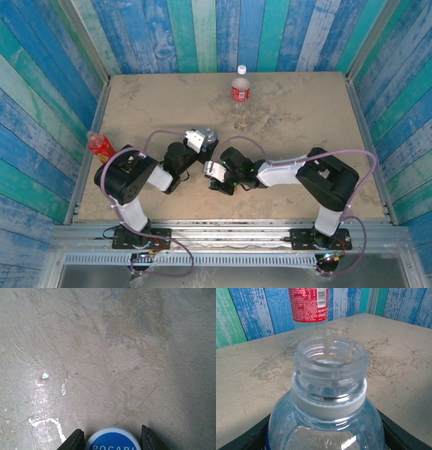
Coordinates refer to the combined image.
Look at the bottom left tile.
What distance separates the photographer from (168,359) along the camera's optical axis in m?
0.109

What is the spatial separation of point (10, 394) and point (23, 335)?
0.041m

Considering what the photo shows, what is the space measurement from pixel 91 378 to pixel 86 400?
0.014 metres

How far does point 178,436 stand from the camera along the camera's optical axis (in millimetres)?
95

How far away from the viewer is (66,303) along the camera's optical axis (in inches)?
5.04

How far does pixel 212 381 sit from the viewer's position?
0.103 metres

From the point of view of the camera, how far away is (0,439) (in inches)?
4.02

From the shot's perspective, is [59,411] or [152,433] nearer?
[152,433]

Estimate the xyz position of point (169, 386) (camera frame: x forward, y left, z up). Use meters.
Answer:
(0.104, -0.036, -0.010)

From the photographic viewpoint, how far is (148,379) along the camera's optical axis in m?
0.106

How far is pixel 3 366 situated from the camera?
0.382ft

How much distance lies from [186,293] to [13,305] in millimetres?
124

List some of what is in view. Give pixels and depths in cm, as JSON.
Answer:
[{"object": "small white scrap", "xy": [45, 376], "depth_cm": 11.2}]

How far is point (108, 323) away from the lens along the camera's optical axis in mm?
120

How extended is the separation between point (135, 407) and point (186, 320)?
0.067 metres

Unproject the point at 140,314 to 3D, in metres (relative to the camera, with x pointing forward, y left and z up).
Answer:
(0.121, -0.022, 0.037)

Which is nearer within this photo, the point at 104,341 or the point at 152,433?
the point at 152,433
